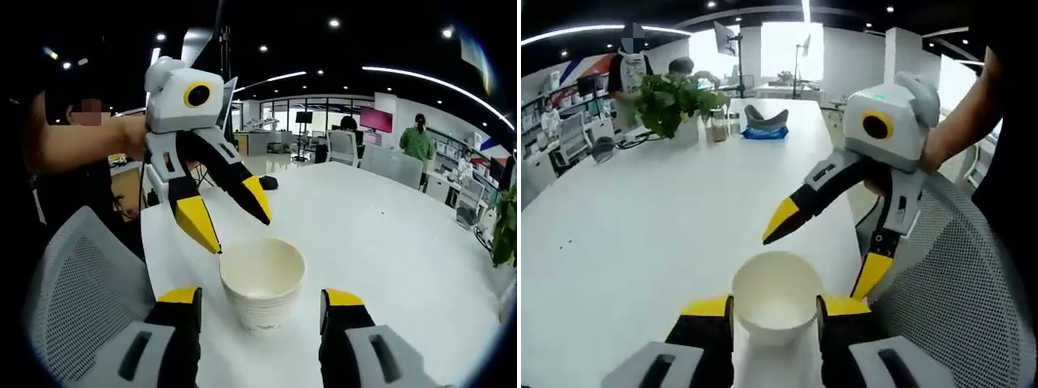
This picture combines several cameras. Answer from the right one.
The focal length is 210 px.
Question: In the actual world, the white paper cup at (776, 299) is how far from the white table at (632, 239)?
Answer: Estimated: 33 cm.

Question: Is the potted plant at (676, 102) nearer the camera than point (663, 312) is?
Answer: No

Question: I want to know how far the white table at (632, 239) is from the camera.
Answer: I'd say 32 cm.

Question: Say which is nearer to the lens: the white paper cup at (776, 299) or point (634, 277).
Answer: The white paper cup at (776, 299), by the look of it.

